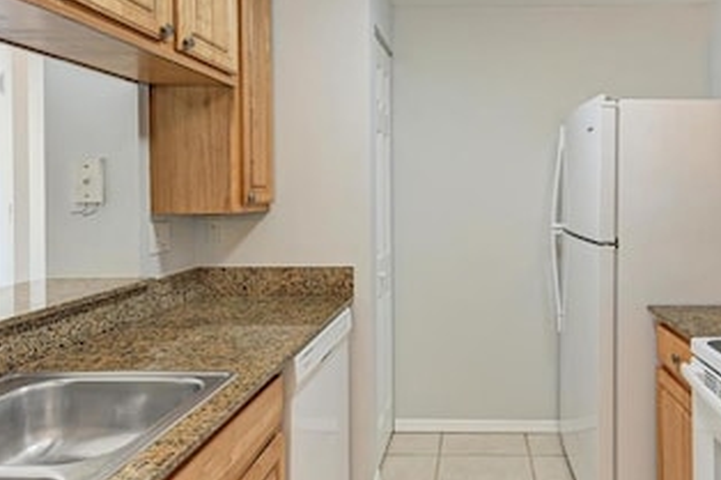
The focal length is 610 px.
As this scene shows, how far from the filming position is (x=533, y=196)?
10.3ft

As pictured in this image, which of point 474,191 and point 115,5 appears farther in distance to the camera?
point 474,191

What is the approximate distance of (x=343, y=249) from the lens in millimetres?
2567

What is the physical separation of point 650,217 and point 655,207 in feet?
0.12

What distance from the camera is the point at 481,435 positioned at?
3281mm

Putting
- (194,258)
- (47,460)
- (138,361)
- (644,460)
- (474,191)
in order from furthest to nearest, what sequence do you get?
(474,191)
(194,258)
(644,460)
(138,361)
(47,460)

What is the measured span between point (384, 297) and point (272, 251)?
0.64 m

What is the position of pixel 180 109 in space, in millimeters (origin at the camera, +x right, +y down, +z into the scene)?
(-622, -480, 2315)

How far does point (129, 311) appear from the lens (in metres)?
2.20

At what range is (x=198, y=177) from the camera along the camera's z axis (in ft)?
7.52

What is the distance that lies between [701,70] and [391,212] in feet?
5.90

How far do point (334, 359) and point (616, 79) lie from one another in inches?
80.2

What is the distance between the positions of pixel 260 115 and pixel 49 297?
93cm

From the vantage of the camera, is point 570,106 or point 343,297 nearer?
point 343,297

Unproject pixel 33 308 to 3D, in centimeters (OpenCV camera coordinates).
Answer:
(-83, 17, 181)

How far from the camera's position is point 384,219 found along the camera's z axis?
2959 mm

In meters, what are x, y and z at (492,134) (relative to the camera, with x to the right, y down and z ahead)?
(0.71, -0.57, 3.15)

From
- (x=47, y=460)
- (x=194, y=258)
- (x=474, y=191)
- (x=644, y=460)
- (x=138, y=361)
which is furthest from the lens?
(x=474, y=191)

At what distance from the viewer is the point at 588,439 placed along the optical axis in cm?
238

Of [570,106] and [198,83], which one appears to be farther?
[570,106]

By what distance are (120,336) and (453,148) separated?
1849 mm

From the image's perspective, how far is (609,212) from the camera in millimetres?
2134

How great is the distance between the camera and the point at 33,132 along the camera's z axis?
232 centimetres
